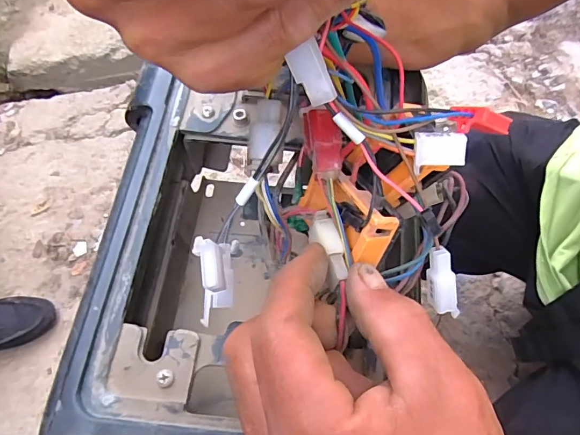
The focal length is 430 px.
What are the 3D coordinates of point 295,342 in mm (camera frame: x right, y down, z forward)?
(2, 42, 145)

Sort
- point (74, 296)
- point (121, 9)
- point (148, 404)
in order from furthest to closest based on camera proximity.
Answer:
point (74, 296), point (148, 404), point (121, 9)

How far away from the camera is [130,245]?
0.24m

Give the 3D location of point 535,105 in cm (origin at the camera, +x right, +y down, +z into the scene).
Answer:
(59.8, -27.2, 101.0)

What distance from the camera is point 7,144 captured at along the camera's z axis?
1096mm

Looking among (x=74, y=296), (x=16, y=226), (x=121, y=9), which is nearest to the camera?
(x=121, y=9)

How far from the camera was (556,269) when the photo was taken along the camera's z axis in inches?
17.16

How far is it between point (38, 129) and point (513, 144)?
3.617 feet

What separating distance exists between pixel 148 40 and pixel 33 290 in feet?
2.93

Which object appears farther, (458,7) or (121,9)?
(458,7)

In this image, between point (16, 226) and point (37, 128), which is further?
point (37, 128)

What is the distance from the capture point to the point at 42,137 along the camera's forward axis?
1112 mm

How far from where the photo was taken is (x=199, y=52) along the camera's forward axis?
141 mm

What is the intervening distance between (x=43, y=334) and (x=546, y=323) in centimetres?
81.8

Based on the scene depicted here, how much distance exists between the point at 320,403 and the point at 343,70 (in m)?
0.14

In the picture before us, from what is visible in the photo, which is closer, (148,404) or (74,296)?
(148,404)

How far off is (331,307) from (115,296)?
0.12 metres

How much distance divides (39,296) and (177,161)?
732 mm

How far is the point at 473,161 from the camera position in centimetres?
51.3

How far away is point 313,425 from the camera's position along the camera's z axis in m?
0.13

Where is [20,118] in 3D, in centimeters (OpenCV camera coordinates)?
(-68.9, -25.6, 114.0)

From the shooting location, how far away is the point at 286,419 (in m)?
0.13

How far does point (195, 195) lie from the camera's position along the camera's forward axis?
0.33 m
